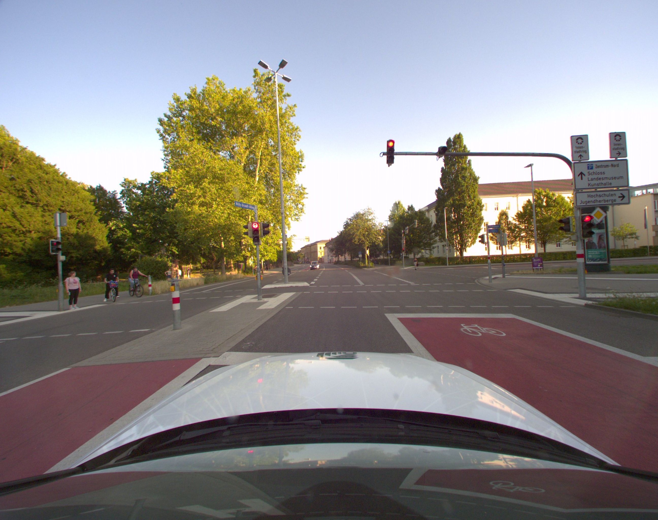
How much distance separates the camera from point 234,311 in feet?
26.1

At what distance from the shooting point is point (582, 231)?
17.3m

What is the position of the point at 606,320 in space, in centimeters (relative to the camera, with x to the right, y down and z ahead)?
(662, 148, 597)

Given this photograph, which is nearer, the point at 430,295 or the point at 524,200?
the point at 430,295

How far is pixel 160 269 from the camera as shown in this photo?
101 feet

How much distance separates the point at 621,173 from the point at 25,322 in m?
21.9

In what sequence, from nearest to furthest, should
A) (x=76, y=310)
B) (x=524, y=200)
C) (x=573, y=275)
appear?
(x=76, y=310) < (x=573, y=275) < (x=524, y=200)

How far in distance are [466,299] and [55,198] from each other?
40.0 meters

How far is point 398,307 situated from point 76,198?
3907 centimetres

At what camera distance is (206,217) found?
2418 centimetres

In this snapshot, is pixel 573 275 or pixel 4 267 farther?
pixel 4 267

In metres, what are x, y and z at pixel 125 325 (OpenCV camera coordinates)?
(-5.98, 1.90, 7.09)

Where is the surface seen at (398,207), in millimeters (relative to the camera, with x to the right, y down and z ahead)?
(14538, -11298, 55328)

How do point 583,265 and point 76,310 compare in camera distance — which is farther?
point 583,265

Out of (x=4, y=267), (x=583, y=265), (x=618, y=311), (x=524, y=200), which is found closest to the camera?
(x=618, y=311)

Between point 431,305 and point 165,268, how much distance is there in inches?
1333

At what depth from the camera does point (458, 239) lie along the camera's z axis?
4167 centimetres

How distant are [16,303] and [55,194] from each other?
2081 cm

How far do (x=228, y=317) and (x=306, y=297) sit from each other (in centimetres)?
366

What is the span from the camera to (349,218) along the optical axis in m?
50.2

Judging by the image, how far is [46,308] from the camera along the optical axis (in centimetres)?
1198

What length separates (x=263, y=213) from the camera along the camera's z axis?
119 ft

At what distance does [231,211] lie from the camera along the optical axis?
27294 millimetres
